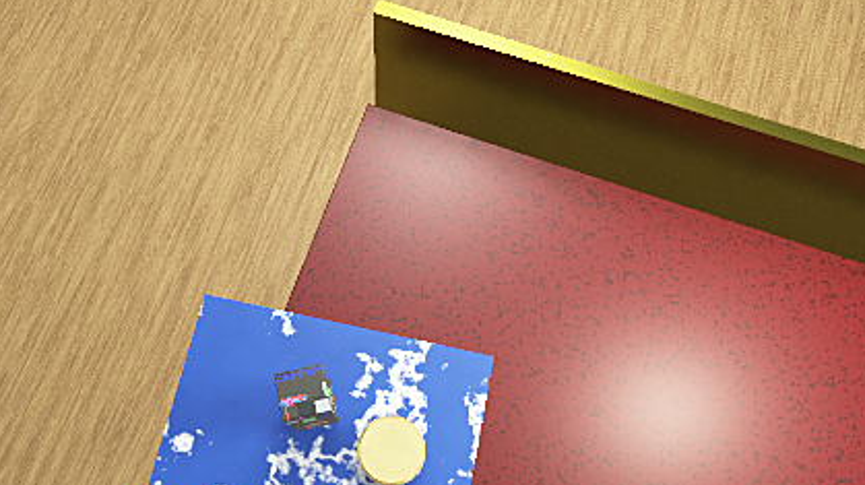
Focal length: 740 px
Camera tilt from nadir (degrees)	19°
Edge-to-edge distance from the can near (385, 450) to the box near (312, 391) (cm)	3.3 centimeters
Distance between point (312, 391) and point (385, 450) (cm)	15.9 centimeters
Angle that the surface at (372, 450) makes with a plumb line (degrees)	89°
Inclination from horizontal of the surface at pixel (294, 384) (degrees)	0°
